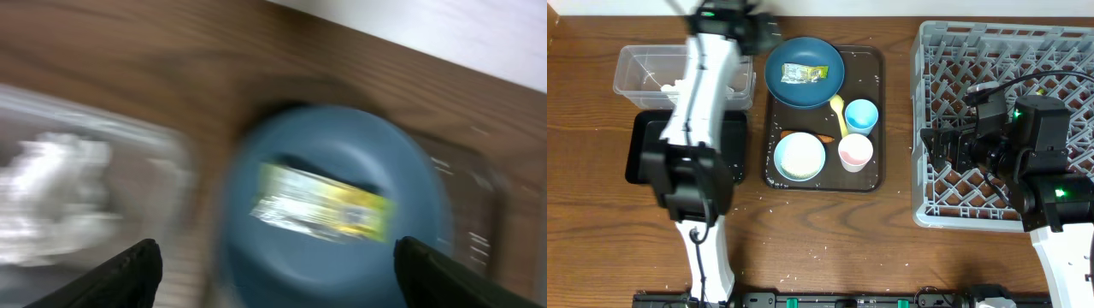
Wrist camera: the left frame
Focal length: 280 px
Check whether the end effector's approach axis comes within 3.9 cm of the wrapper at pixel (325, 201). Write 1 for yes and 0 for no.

0

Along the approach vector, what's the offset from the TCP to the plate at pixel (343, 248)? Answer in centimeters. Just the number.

13.7

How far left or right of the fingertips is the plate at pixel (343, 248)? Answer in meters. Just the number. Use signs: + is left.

-0.068

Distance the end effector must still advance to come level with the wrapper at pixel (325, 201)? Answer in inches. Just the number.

5.4

